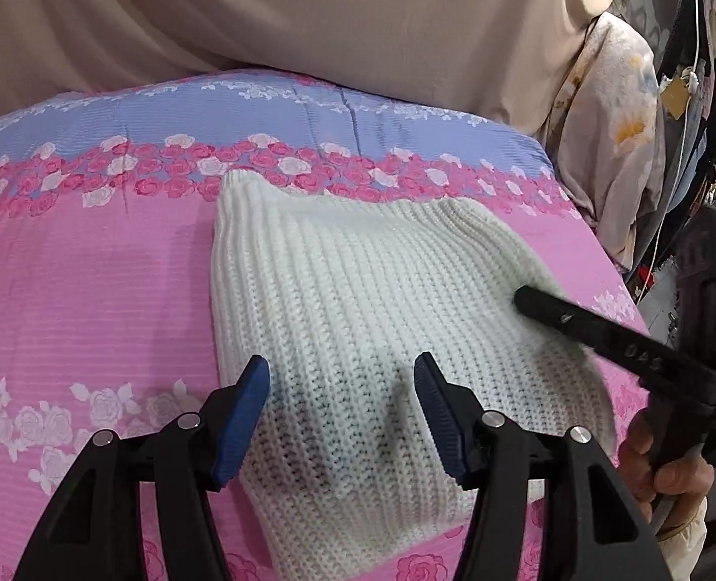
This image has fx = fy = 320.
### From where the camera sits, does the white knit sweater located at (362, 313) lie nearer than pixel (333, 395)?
no

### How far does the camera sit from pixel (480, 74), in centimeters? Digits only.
50.4

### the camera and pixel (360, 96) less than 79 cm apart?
yes

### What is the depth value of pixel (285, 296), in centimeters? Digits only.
14.8

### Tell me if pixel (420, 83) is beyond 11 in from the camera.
yes

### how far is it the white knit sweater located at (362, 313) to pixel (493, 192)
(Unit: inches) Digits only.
15.6

